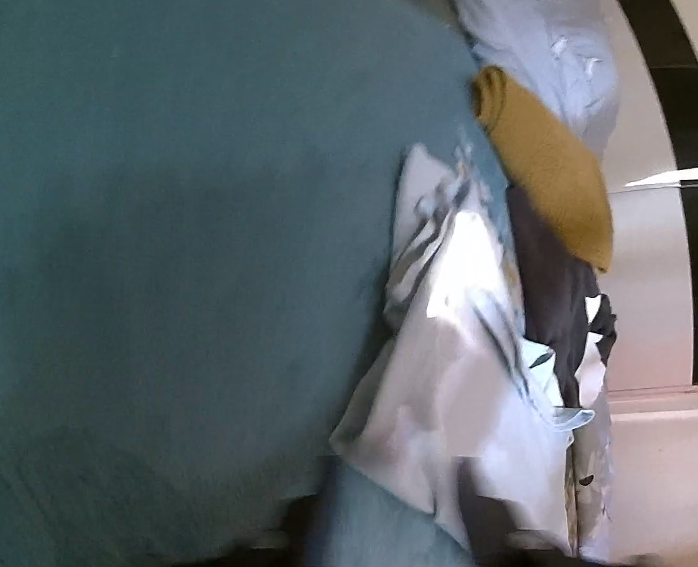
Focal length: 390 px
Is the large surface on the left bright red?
No, it's teal.

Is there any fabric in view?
Yes, there is.

Work out which of the spot seen at (556, 297) and the teal sheet seen at (134, 235) is closer to the camera.
the teal sheet

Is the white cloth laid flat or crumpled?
The white cloth is crumpled.

